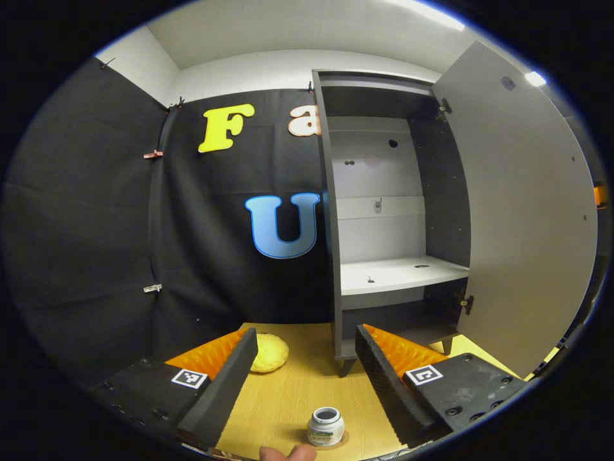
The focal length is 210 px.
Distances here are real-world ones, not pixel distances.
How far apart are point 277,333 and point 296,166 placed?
86.1cm

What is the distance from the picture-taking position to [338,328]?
412 mm

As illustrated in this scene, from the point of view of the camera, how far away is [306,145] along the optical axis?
0.909 meters

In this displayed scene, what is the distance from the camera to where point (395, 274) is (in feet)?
1.598

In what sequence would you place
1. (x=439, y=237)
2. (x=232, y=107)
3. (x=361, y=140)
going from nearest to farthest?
1. (x=439, y=237)
2. (x=361, y=140)
3. (x=232, y=107)

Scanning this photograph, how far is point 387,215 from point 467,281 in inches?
14.96

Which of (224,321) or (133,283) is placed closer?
(133,283)

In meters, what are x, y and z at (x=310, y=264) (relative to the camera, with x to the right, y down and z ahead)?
(0.016, 0.174, 0.900)

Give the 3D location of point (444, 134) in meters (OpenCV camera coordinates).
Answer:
(0.422, -0.336, 0.455)

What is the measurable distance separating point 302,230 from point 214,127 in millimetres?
759

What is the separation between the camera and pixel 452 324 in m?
0.432

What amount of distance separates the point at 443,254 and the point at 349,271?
1.084 ft

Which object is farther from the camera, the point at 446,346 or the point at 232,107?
the point at 232,107

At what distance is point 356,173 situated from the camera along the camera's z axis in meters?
0.701

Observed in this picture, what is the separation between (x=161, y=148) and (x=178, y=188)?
30.3 centimetres

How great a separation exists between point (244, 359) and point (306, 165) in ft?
3.003

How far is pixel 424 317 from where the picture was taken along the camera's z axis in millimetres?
531

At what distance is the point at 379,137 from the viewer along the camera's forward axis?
27.37 inches

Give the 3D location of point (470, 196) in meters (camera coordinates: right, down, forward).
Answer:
(0.422, -0.102, 0.397)

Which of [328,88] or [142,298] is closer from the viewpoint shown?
[328,88]

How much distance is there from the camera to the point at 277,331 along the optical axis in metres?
0.802

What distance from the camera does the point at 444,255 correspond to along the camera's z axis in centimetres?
56.0

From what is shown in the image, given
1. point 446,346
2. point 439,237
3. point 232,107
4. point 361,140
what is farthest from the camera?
point 232,107
